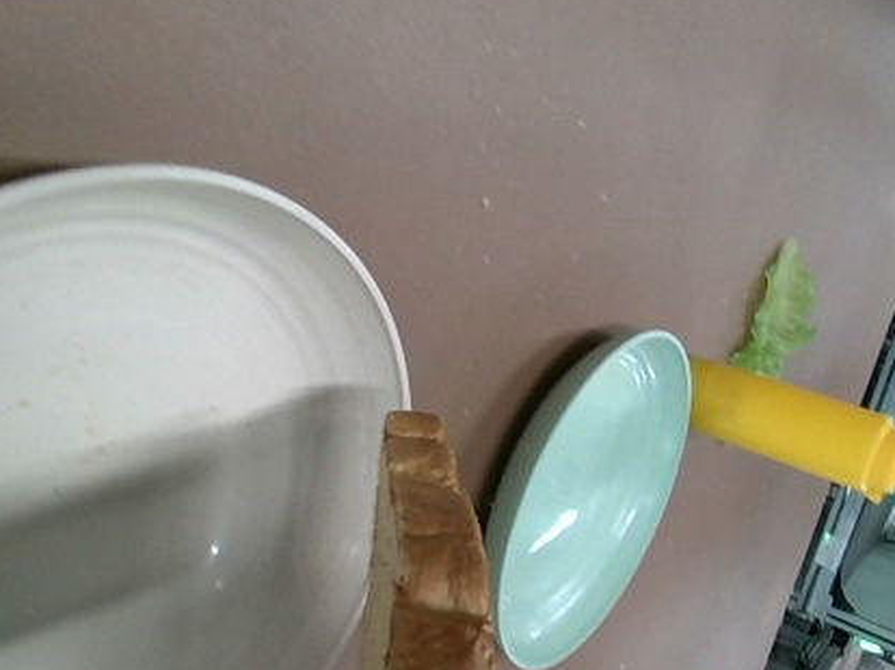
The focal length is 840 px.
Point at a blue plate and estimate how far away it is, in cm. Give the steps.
Pixel: (584, 489)
Opposite edges: (508, 659), (656, 332)
Apparent size = √((656 - 508)² + (659 - 332)²) = 359 px
True size ≈ 18.9 cm
Distance = focal length × true size / apparent size = 840 × 18.9 / 359 = 44.2 cm
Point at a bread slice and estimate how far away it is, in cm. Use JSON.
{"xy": [431, 640], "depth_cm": 13.7}
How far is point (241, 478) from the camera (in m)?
0.255
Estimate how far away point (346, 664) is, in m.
0.352
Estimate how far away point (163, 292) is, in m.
0.210
